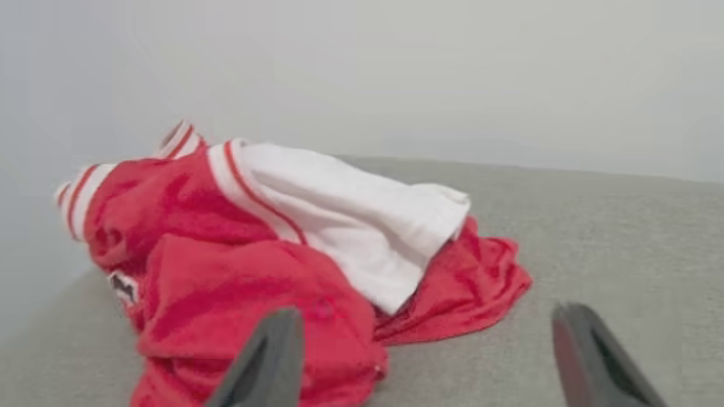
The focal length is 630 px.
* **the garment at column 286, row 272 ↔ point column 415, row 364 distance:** 8.1 cm.
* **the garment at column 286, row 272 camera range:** 27.3 cm.
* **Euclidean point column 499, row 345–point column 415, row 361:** 4.3 cm.
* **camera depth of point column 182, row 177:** 31.0 cm.
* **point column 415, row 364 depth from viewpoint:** 30.2 cm.
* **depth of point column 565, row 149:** 63.3 cm.
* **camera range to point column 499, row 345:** 30.7 cm.
